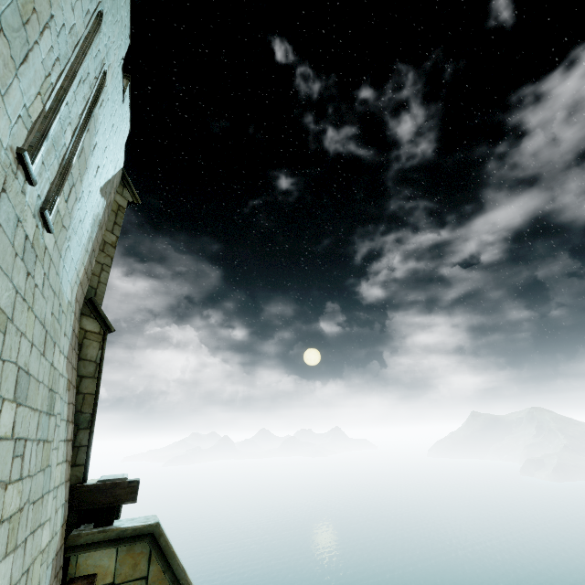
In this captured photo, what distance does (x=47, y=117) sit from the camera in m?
3.67

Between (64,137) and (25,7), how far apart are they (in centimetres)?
171

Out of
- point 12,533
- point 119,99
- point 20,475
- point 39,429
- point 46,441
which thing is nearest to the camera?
point 12,533

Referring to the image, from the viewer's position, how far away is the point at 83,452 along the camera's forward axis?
6.46 m

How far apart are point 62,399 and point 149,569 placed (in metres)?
4.01

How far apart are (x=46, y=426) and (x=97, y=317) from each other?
11.8ft

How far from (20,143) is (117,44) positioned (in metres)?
4.62

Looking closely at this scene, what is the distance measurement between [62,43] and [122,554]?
8734 mm

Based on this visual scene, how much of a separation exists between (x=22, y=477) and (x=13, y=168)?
11.1ft

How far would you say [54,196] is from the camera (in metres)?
4.27

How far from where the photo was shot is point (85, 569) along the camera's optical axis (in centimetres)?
562

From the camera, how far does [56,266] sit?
4.70 meters

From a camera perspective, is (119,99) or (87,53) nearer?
(87,53)

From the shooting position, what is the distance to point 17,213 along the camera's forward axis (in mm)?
3082

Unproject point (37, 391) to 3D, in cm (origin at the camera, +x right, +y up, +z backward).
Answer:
(-334, -130, -384)

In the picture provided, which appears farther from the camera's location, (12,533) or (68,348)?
(68,348)

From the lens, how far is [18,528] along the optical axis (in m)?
3.25

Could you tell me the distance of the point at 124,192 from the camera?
9.02 meters

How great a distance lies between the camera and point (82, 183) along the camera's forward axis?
5.39m

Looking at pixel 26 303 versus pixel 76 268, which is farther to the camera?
pixel 76 268

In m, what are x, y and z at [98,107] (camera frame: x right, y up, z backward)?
(-3.68, 3.51, -5.54)

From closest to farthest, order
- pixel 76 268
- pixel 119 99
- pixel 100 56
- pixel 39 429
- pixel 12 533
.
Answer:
pixel 12 533, pixel 39 429, pixel 100 56, pixel 76 268, pixel 119 99

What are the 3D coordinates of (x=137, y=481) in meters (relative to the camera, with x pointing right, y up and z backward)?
(-3.49, -4.25, -6.58)
